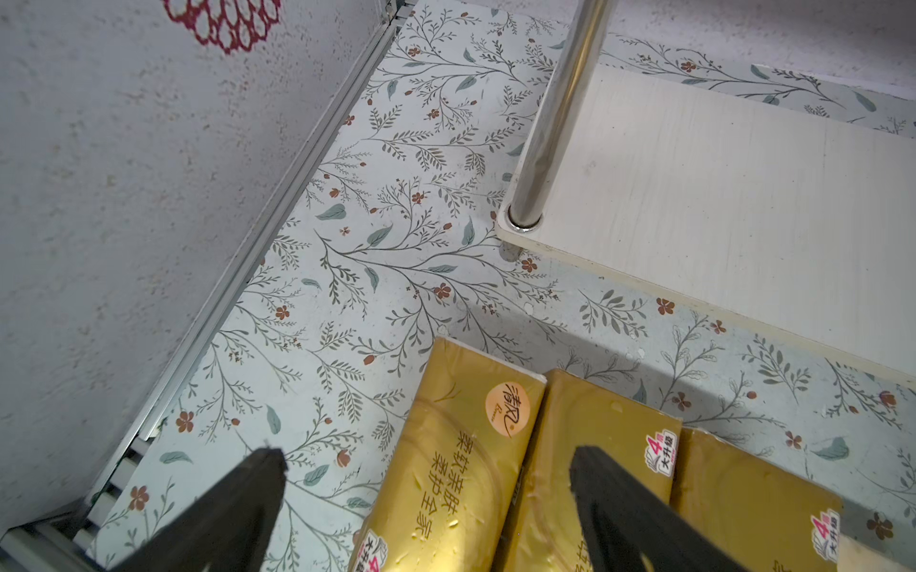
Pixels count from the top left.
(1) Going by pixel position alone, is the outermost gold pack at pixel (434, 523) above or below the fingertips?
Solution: Below.
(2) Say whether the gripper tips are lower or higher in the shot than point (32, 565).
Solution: Higher.
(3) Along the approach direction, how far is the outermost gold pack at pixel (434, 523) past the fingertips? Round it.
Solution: Around 5 cm.
